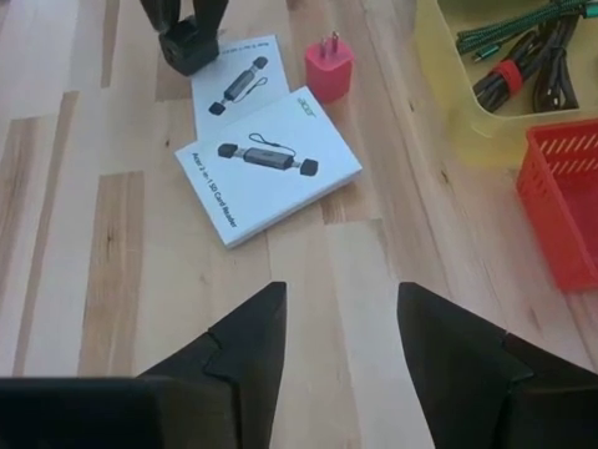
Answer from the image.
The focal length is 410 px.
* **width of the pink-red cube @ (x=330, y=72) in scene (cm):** 3.9
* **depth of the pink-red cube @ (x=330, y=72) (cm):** 33.1
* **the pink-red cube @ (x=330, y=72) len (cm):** 5.5
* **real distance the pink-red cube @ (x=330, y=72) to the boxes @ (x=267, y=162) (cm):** 9.6
